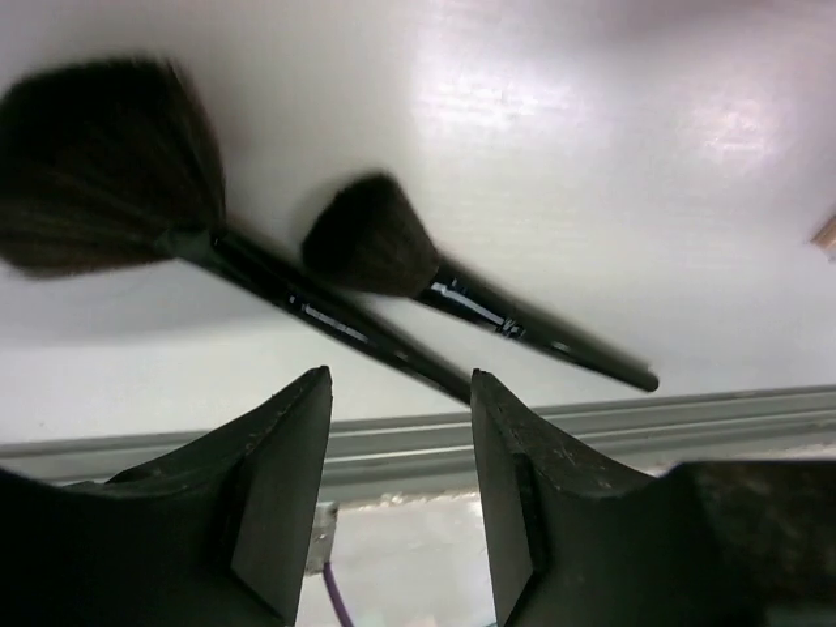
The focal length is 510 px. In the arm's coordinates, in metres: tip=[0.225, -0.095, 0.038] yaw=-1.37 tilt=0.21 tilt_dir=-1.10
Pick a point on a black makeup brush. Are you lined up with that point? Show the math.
Black makeup brush: pixel (370, 244)
Where the gripper would land: (379, 290)
Error right in the picture ≈ -0.003 m
Error up in the picture ≈ 0.031 m
Picture right, in the arm's axes = (cos(yaw), sin(yaw)) = (cos(-1.37), sin(-1.37)) = (0.199, -0.980)
Picture up, in the arm's axes = (-sin(yaw), cos(yaw)) = (0.980, 0.199)
Move = error right · picture right + error up · picture up = -0.003 · (0.199, -0.980) + 0.031 · (0.980, 0.199) = (0.030, 0.009) m
New position = tip + move = (0.225, -0.095) + (0.030, 0.009) = (0.255, -0.086) m
Distance to move = √(0.030² + 0.009²) = 0.031 m
Lined up (within 0.02 m)? 0.031 ≥ 0.02, so no
